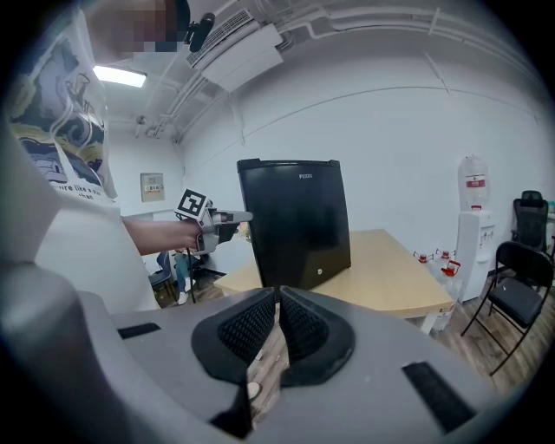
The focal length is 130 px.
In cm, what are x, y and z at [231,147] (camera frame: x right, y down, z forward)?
(-66.1, -108.8, 168.7)

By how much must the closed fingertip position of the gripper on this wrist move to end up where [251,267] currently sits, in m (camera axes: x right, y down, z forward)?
(-0.160, 0.226, 0.683)

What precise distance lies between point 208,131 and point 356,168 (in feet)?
7.812

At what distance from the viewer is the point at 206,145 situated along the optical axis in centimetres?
193.0

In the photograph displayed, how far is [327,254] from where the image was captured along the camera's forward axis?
48.1cm

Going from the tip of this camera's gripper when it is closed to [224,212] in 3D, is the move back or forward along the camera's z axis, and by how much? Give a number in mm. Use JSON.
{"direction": "forward", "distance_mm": 203}

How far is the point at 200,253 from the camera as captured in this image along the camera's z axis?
28.6 centimetres

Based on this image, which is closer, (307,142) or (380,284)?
(380,284)

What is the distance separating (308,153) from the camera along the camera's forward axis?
1.234 m

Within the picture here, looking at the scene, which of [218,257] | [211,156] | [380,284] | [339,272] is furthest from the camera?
[218,257]

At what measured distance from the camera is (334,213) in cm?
48.6

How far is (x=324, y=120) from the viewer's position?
1.091 metres

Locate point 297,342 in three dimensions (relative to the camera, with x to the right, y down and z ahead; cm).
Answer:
(1.4, 8.9, 7.7)

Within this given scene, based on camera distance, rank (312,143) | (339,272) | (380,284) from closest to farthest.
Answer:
1. (380,284)
2. (339,272)
3. (312,143)

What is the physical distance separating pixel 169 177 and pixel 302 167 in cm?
296.0

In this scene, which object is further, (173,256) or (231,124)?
(173,256)

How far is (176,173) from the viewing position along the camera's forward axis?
227.0cm

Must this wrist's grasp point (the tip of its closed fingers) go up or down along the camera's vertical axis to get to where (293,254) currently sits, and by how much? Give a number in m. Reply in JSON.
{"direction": "down", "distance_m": 0.049}

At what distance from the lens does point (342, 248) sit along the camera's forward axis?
20.40 inches

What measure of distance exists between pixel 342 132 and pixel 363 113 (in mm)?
302

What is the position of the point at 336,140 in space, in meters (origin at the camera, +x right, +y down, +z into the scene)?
(0.563, -0.803, 1.083)

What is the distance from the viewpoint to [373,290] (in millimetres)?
368

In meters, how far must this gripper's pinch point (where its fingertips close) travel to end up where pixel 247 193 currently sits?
0.293

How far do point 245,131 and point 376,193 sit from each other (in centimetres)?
173.0

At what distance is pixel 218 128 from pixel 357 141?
2.034 metres

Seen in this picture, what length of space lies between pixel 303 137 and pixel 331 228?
3.894 feet

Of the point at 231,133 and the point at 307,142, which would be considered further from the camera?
the point at 231,133
